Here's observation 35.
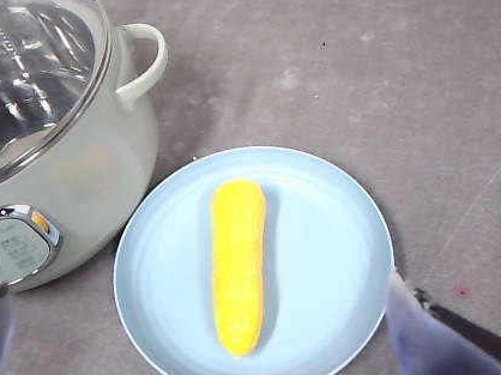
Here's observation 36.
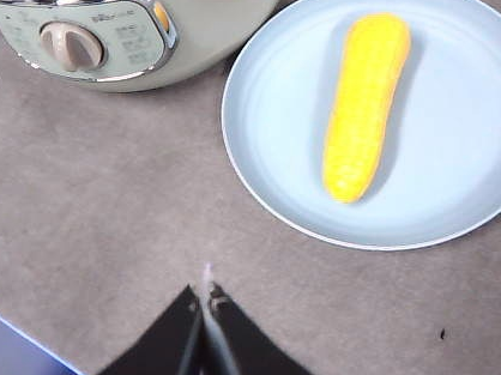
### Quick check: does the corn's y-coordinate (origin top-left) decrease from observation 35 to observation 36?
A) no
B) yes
B

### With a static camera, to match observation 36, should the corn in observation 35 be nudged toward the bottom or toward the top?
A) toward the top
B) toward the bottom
A

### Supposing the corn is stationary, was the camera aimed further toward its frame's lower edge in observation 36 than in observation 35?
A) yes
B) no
A

